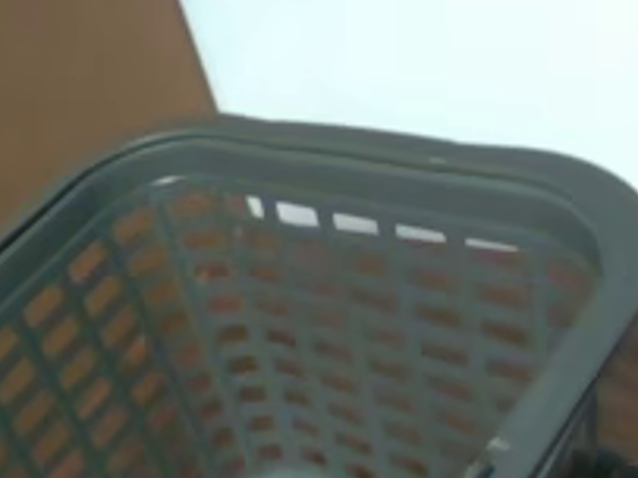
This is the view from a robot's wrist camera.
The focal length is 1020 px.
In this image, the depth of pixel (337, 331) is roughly 57 centimeters.
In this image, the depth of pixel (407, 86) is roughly 80 centimeters.
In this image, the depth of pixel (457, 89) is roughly 79 centimeters.
